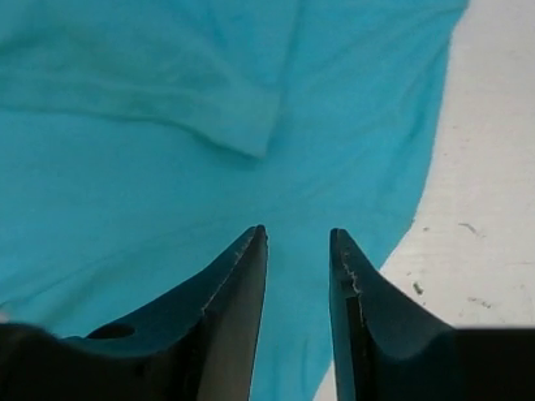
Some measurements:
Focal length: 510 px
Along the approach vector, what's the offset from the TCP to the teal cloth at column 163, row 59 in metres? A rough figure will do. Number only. 0.12
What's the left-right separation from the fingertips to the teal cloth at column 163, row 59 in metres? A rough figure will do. left by 0.07
